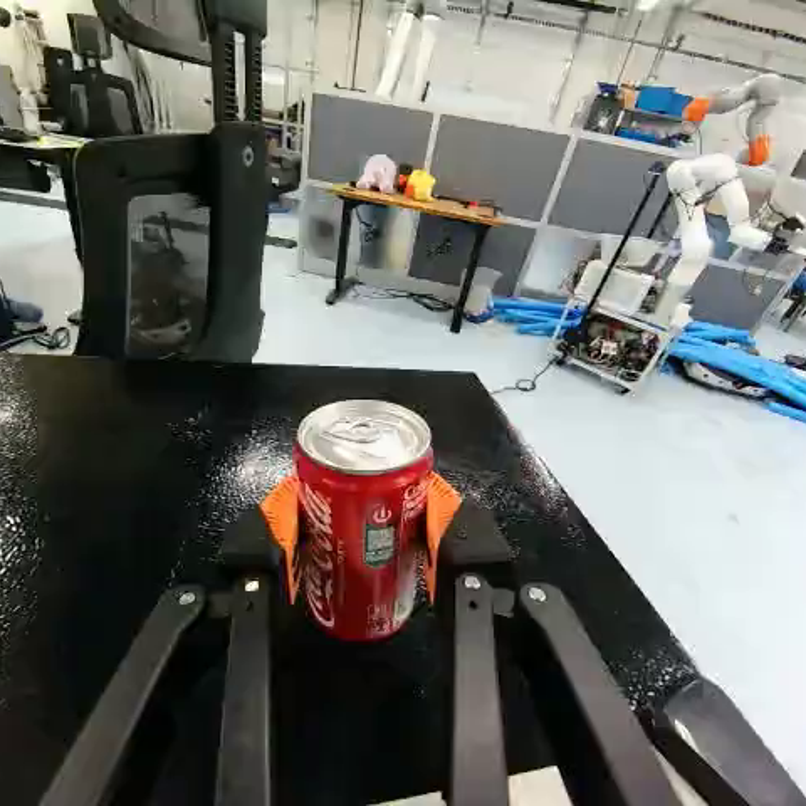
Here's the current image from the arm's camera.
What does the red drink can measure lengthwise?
10.9 centimetres

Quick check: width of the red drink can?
4.6 centimetres

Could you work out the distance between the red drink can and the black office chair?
50.7 centimetres

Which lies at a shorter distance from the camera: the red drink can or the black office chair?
The red drink can

